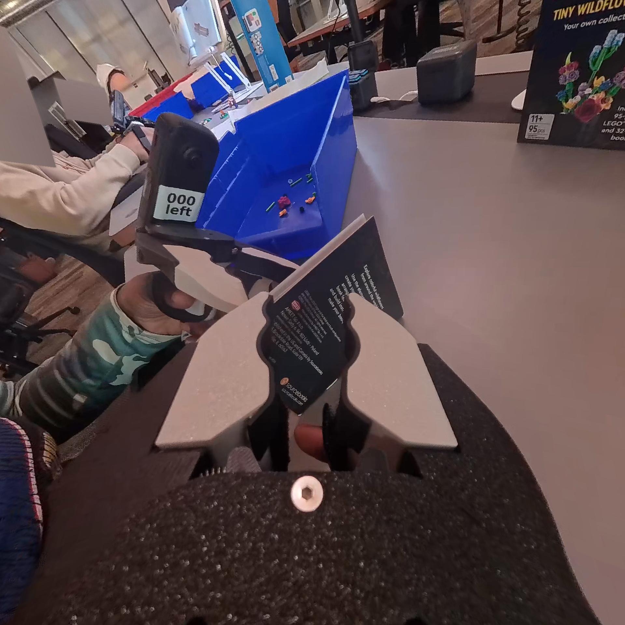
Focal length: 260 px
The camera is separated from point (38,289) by 3361 millimetres.
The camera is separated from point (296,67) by 3115 millimetres.
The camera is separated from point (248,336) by 97 millimetres.
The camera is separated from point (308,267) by 150 millimetres.
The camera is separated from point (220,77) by 1080 millimetres.
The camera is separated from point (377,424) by 67 millimetres.
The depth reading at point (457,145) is 342 millimetres.
